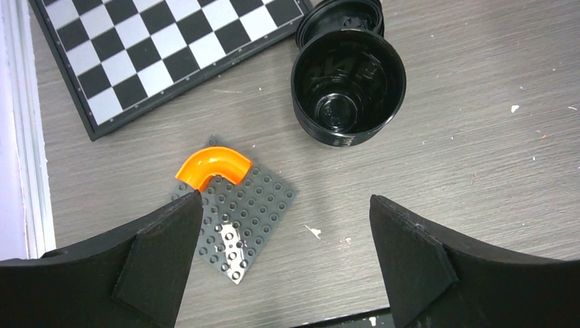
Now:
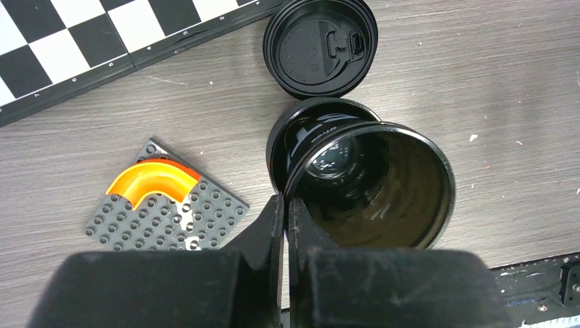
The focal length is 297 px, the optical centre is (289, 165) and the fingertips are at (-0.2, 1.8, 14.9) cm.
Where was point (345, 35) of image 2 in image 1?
[358, 20]
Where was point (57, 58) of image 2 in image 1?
[153, 79]
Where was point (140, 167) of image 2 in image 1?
[201, 153]
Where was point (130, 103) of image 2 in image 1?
[199, 111]
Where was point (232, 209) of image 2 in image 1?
[282, 193]
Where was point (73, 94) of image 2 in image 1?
[160, 103]
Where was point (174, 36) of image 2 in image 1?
[232, 53]
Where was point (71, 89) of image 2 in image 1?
[159, 99]
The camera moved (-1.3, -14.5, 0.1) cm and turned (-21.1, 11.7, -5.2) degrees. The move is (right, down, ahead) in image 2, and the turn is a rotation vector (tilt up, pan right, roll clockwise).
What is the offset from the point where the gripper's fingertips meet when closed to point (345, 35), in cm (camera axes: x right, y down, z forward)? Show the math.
In image 1: (358, 20)
Lens distortion: small
Corrected for the turn = (358, 20) rotated by (21.1, -11.7, 5.2) degrees = (329, -138)
Disparity in y = -138 - 35 = -173 px
Pixels from centre = -138 - 165 = -303 px
Depth = (focal length × move down - pixels from centre × move ahead) / disparity = (297 × (-14.5) - (-303) × 0.1) / (-173) = (-4306.5 - (-30.3)) / (-173) = -4276.2 / (-173) = 24.7 cm
Right of the camera = (x - centre x) × depth / focal length = (345 - 289) × 24.7 / 297 = 4.7 cm
Down from the camera = (y - centre y) × depth / focal length = (35 - 165) × 24.7 / 297 = -10.8 cm
From the fingertips = (right, down, depth) - fingertips = (4.7, -10.8, 24.7) - (-0.2, 1.8, 14.9) = (4.9, -12.6, 9.8) cm
If I closed now, would that point be between the fingertips? no
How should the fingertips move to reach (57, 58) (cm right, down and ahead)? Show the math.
In image 1: (153, 79)
Lens distortion: small
Corrected for the turn = (153, 79) rotated by (21.1, -11.7, 5.2) degrees = (43, -109)
Disparity in y = -109 - 58 = -167 px
Pixels from centre = -109 - 165 = -274 px
Depth = (focal length × move down - pixels from centre × move ahead) / disparity = (297 × (-14.5) - (-274) × 0.1) / (-167) = (-4306.5 - (-27.4)) / (-167) = -4279.1 / (-167) = 25.6 cm
Right of the camera ≈ -20.4 cm
Down from the camera ≈ -9.4 cm
From the fingertips = (right, down, depth) - fingertips = (-20.4, -9.4, 25.6) - (-0.2, 1.8, 14.9) = (-20.2, -11.2, 10.7) cm
If I closed now, would that point be between the fingertips? no
